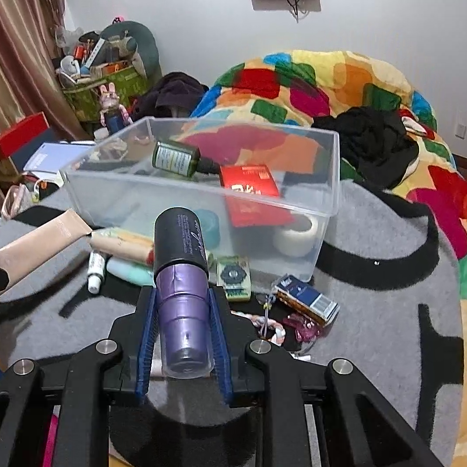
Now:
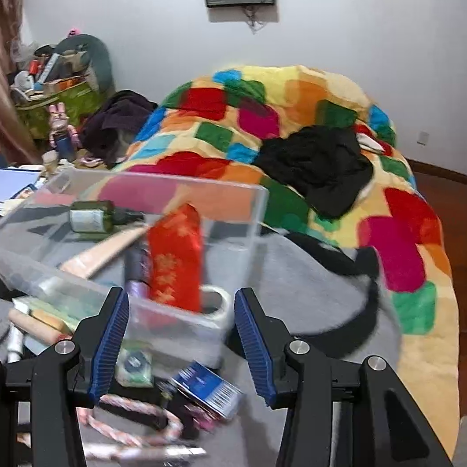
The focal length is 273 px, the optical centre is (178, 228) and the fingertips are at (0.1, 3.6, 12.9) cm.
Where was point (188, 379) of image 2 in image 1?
[288, 287]
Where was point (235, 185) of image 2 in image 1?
[310, 131]
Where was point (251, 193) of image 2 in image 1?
[326, 138]
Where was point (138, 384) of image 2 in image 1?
[237, 296]
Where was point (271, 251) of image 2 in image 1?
[342, 193]
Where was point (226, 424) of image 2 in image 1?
[324, 333]
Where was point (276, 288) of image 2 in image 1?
[349, 221]
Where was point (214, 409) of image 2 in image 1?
[315, 313]
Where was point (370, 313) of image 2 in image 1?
[431, 248]
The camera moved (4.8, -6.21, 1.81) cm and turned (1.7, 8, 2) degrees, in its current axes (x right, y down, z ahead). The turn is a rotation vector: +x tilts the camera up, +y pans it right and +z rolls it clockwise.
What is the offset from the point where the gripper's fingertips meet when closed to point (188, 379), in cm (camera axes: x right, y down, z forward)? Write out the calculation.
Match in image 1: (288, 287)
Lens distortion: too large to triangulate
Depth ≈ 17.4 cm
Right of the camera ≈ 0.7 cm
Down from the camera ≈ 10.8 cm
From the fingertips = (right, down, depth) - fingertips = (0.7, 10.8, 17.4) - (0.1, 3.6, 12.9) = (0.6, 7.2, 4.5) cm
Between the fingers? no
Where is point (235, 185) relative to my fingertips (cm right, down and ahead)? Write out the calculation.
Match in image 1: (310, 131)
Lens distortion: too large to triangulate
Depth ≈ 26.6 cm
Right of the camera ≈ 5.7 cm
Down from the camera ≈ -4.3 cm
From the fingertips = (right, down, depth) - fingertips = (5.7, -4.3, 26.6) - (0.1, 3.6, 12.9) = (5.6, -7.9, 13.7) cm
Between the fingers? no
